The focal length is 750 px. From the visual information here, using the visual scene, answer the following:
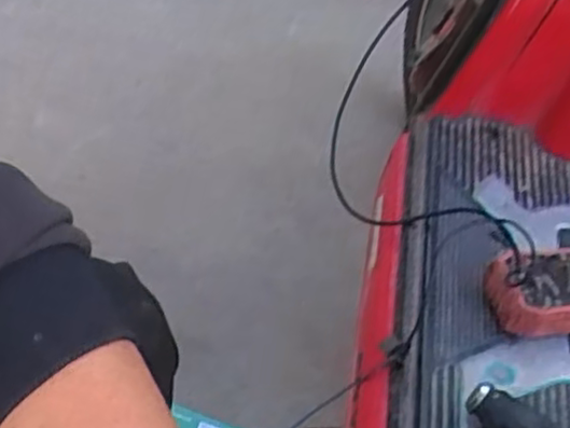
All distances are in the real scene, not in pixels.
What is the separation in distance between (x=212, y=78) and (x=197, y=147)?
140mm

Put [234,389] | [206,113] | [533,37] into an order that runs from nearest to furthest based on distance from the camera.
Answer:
[533,37] < [234,389] < [206,113]

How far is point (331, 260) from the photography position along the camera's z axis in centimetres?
105.5

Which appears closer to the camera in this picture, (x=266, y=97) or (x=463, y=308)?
(x=463, y=308)

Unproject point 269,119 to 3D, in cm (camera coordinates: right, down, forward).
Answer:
(-2.7, -14.9, 121.7)

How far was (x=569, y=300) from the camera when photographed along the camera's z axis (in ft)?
1.949

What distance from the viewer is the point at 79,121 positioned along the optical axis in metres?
1.138

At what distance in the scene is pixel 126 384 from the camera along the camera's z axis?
10.81 inches

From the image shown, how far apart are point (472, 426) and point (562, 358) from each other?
105 mm

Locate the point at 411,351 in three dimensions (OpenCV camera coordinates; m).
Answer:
(0.093, 0.105, 0.585)

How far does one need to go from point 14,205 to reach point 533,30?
55.7 cm

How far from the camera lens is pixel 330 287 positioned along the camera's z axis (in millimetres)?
1042

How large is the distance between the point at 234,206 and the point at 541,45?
49.2 cm

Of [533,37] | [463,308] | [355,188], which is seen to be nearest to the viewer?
[463,308]

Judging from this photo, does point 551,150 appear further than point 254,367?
No

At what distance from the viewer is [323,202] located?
1094mm

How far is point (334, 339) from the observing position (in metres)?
0.989

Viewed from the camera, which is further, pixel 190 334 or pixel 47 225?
pixel 190 334

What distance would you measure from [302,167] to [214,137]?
0.148 metres

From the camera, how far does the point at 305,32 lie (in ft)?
4.384

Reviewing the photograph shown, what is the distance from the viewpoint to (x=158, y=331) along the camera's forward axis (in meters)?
0.391

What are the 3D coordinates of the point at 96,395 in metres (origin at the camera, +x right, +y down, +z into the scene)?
(-0.069, 0.067, 0.268)

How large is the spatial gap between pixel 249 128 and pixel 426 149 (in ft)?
1.589
